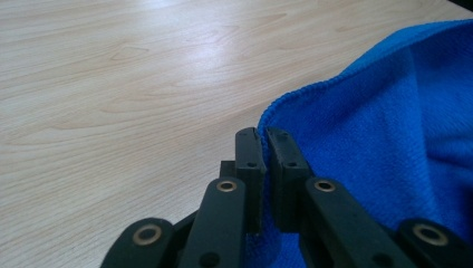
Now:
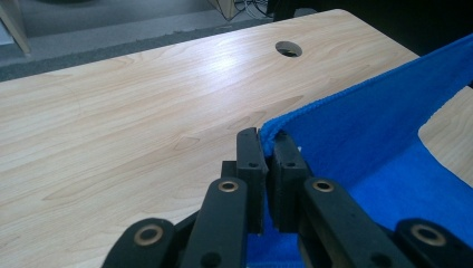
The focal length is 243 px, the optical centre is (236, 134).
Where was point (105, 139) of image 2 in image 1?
[10, 45]
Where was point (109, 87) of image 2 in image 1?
out of view
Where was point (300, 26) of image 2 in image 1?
out of view
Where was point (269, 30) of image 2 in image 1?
out of view
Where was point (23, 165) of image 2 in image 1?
out of view
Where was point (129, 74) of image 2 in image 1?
out of view
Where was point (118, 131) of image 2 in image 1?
[33, 38]
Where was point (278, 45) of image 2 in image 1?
out of view
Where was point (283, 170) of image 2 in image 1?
on the gripper
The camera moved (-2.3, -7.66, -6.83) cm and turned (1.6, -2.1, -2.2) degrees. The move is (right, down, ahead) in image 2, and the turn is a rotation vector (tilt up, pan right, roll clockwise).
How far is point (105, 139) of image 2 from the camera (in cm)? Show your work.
In image 1: (10, 45)
Lens distortion: small
Corrected for the turn = (10, 45) rotated by (-1.6, 2.1, 2.2) degrees = (31, 47)
Disparity in y = 47 - 139 = -92 px
Pixels from centre = 47 - 134 = -87 px
Depth = (focal length * move down - pixels from centre * move ahead) / disparity = (243 * (-7.66) - (-87) * (-6.83)) / (-92) = (-1861.38 - 594.21) / (-92) = -2455.59 / (-92) = 26.7 cm
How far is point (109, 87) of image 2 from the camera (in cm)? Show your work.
In image 1: out of view, so can't triangulate
Estimated depth: about 31.4 cm
